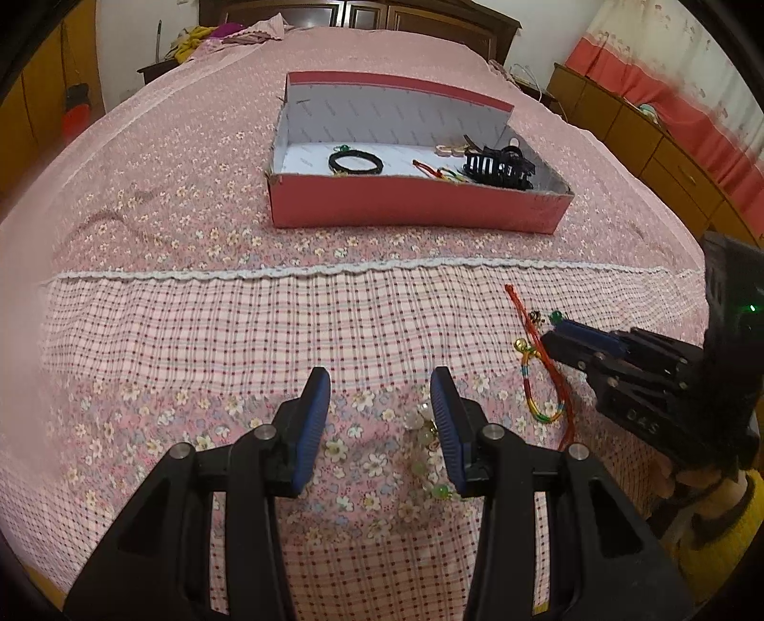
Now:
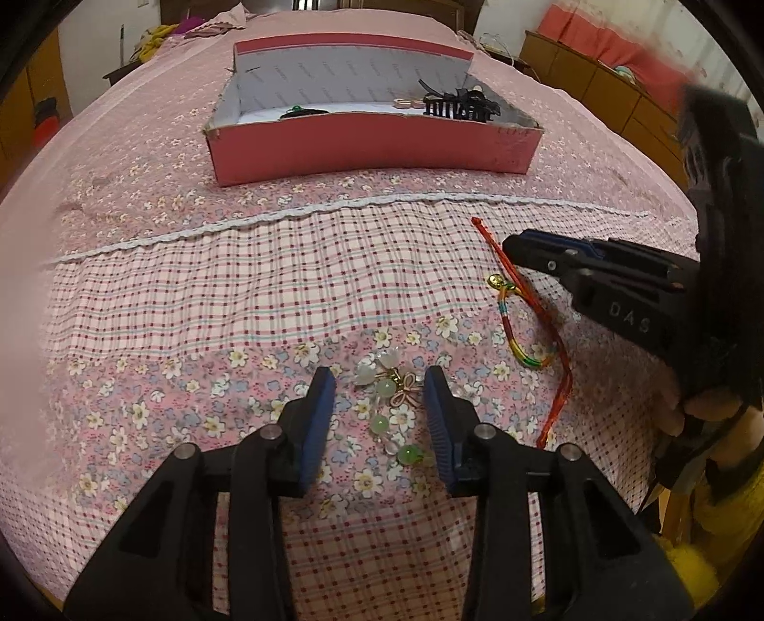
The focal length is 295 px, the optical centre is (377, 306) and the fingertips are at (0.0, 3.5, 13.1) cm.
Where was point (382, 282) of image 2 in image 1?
[430, 344]
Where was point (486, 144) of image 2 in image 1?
[522, 209]
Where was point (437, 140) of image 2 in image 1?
[479, 205]
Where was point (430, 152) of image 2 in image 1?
[472, 215]
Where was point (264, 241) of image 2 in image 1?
[322, 293]
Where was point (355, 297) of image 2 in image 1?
[407, 356]
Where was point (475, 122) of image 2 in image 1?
[515, 190]
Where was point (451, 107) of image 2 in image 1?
[491, 162]
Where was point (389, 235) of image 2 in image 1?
[436, 299]
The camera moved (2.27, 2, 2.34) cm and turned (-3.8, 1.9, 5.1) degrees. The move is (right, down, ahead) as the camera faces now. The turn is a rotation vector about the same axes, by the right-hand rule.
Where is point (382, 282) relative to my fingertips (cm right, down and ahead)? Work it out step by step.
Match in image 1: (430, 344)
Lens distortion: small
With the camera's turn undone = (430, 344) rotated by (3.8, -1.9, -5.1) degrees = (422, 320)
Shift in x = 422 - 382 = 40 px
Pixels from centre = 422 - 377 = 45 px
Depth = (focal length * move right - pixels from centre * move ahead) / shift = (295 * 2.27 - 45 * 2.34) / 40 = (669.65 - 105.3) / 40 = 564.35 / 40 = 14.1 cm
Right of the camera = (x - centre x) * depth / focal length = (382 - 377) * 14.1 / 295 = 0.2 cm
Down from the camera = (y - centre y) * depth / focal length = (282 - 306) * 14.1 / 295 = -1.1 cm
From the fingertips = (right, down, depth) - fingertips = (0.2, -1.1, 14.1) - (0.0, 3.5, 13.1) = (0.2, -4.6, 1.0) cm
Would the fingertips close on that exact spot? no
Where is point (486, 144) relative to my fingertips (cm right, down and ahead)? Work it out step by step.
Match in image 1: (522, 209)
Lens distortion: too large to triangulate
Depth ~ 19.6 cm
Right of the camera ~ 8.6 cm
Down from the camera ~ -12.8 cm
From the fingertips = (right, down, depth) - fingertips = (8.6, -12.8, 19.6) - (0.0, 3.5, 13.1) = (8.6, -16.3, 6.5) cm
Would the fingertips close on that exact spot? no
